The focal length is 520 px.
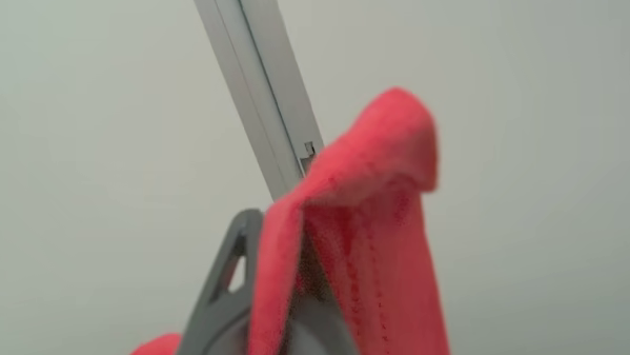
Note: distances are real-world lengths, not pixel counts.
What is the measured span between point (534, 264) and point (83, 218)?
47.3cm

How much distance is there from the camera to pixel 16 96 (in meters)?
0.505

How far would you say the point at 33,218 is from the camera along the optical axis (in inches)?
21.95

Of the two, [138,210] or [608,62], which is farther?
[138,210]

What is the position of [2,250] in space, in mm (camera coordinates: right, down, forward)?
(-372, 86, 580)

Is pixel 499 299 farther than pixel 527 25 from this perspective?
Yes

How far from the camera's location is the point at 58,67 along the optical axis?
0.489m

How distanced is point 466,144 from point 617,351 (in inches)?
10.97

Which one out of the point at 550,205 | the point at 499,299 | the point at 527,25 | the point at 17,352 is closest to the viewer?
the point at 527,25

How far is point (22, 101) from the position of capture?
0.507m

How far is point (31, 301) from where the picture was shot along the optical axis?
0.605 meters

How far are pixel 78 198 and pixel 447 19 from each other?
1.344 feet

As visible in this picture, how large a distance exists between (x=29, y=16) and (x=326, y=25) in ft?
0.930

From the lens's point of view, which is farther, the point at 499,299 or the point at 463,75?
the point at 499,299

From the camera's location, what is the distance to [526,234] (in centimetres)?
50.4

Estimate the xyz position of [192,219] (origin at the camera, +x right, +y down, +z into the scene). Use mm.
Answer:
(-130, 44, 536)

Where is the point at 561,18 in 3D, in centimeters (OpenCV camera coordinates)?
(19.6, -12.7, 43.0)

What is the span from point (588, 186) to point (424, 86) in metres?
0.175

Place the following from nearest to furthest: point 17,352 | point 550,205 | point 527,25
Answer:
point 527,25, point 550,205, point 17,352

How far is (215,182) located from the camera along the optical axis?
51.8 centimetres

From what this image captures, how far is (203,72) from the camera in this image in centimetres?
47.7

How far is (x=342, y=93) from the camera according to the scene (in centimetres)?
47.2

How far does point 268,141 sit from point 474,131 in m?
0.189
